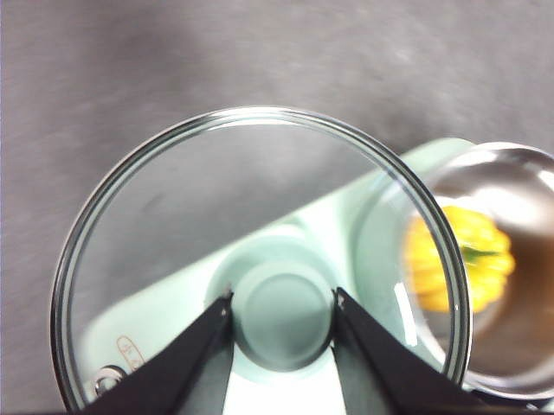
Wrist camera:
the spot at (150, 211) depth from viewpoint - 13.2 inches
depth of the spot at (325, 348) - 4.1 inches
distance the spot at (492, 169) to the spot at (344, 192) - 4.2 inches
the spot at (150, 211)–the spot at (325, 348) distance - 10.4 inches
